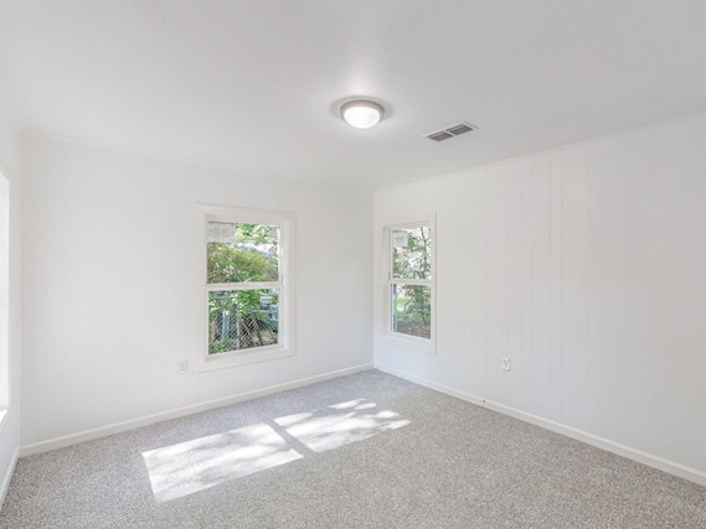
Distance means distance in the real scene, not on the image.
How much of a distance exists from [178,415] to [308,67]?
310cm

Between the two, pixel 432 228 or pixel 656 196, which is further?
pixel 432 228

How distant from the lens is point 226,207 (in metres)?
3.65

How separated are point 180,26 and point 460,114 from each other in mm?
1670

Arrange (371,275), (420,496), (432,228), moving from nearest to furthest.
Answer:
(420,496), (432,228), (371,275)

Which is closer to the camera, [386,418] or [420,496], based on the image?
[420,496]

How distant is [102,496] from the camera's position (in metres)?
2.18

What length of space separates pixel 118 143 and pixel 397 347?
11.6 feet

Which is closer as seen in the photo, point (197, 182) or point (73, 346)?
point (73, 346)

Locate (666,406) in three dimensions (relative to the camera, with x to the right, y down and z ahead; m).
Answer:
(2.10, 0.96, 2.51)

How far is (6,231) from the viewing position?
230 cm

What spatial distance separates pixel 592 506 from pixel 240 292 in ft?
10.8

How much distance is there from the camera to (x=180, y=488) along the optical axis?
7.42ft

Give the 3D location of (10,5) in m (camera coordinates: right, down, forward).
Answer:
(-1.31, -0.99, 1.40)

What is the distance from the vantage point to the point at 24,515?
2.01 m

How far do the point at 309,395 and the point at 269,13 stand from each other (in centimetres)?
339

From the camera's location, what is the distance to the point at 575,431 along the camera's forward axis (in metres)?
2.96

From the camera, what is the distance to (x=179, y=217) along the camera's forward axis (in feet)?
11.0

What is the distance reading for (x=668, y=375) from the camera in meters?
2.50

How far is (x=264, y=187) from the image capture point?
154 inches

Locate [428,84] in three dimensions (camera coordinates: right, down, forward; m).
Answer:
(0.41, -0.97, 2.01)

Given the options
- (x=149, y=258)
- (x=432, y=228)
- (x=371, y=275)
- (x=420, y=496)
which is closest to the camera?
(x=420, y=496)

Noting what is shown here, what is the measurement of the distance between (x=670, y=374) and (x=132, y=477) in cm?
360
